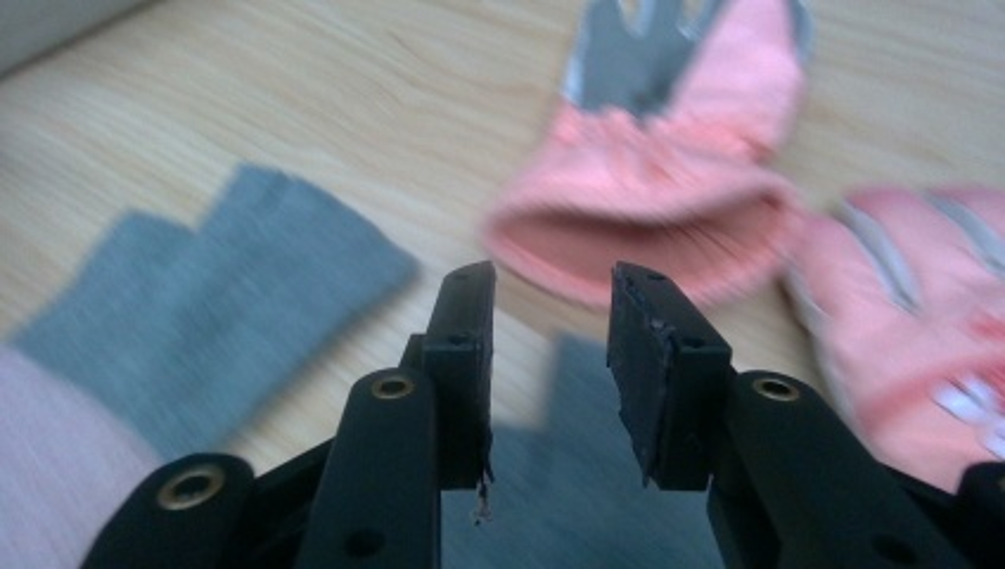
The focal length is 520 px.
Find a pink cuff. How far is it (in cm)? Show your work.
Pixel: (574, 186)
Edge pixels: (524, 170), (769, 279)
Apparent size = sqrt((769 - 524)^2 + (279 - 170)^2) = 268 px
Physical size: about 8.8 cm
Distance from the camera = focal length * physical size / apparent size = 520 * 8.8 / 268 = 17.1 cm
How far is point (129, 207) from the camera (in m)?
0.216
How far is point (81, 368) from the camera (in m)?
0.160
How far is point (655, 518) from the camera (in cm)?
13.7
